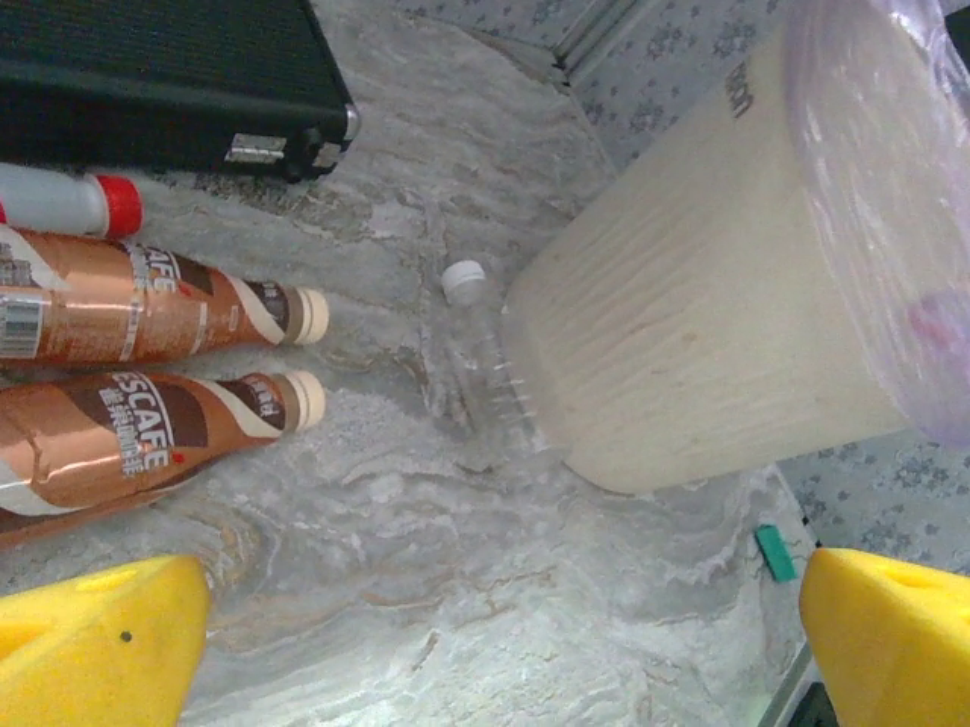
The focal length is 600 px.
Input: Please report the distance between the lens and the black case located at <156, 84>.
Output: about 11.6 inches
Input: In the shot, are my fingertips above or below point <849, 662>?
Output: above
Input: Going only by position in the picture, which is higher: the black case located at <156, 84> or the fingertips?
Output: the black case located at <156, 84>
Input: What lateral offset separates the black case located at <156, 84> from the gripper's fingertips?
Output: left 6.8 inches
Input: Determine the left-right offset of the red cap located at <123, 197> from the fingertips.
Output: left 7.5 inches
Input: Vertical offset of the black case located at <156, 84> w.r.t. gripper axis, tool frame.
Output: up 2.8 inches
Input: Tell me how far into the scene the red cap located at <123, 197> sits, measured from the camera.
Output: about 11.7 inches
